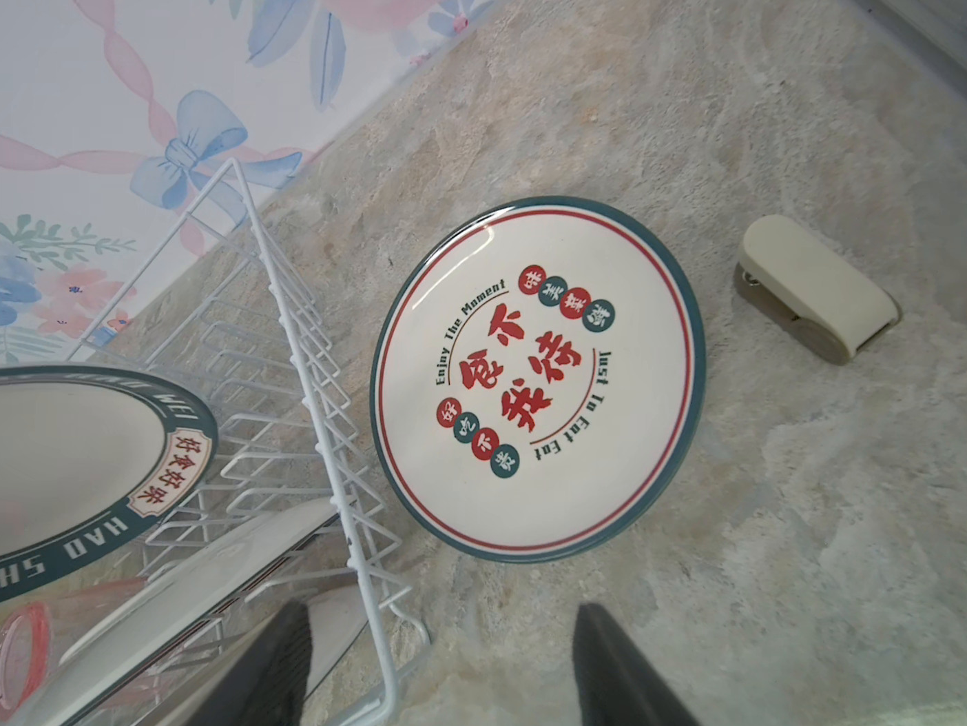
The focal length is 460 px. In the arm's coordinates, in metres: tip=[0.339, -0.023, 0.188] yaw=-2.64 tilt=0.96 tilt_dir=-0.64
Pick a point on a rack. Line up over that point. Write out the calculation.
Rack: pixel (248, 348)
Where the gripper would land: (613, 585)
Error right in the picture ≈ -0.312 m
Error up in the picture ≈ 0.193 m
Picture right, in the arm's axes = (cos(yaw), sin(yaw)) = (cos(-2.64), sin(-2.64)) = (-0.877, -0.481)
Picture up, in the arm's axes = (-sin(yaw), cos(yaw)) = (0.481, -0.877)
Move = error right × picture right + error up × picture up = -0.312 × (-0.877, -0.481) + 0.193 × (0.481, -0.877) = (0.366, -0.019) m
Target = tip + move = (0.339, -0.023) + (0.366, -0.019) = (0.705, -0.042) m
Length of the move = √(0.366² + (-0.019)²) = 0.366 m
Already lined up (within 0.02 m)? 0.366 ≥ 0.02, so no
